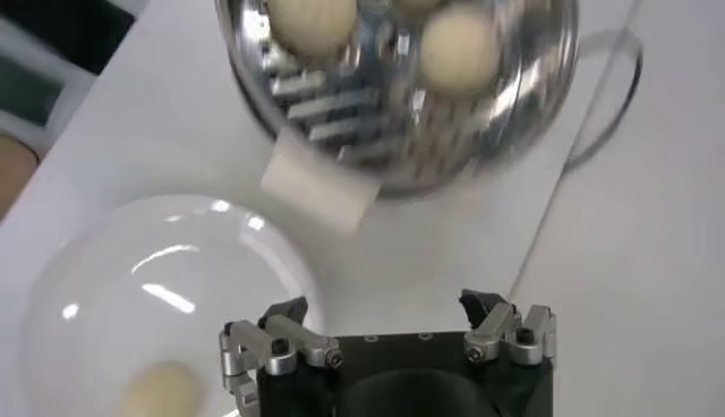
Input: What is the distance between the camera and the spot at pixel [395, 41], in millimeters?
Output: 348 mm
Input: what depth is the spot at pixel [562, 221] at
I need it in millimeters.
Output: 574 mm
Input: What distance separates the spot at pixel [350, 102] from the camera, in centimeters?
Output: 34.0 cm
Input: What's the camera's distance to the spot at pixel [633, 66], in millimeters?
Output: 589 mm
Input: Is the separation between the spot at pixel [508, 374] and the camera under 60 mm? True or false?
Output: false
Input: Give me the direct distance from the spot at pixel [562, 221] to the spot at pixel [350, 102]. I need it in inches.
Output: 16.1 in
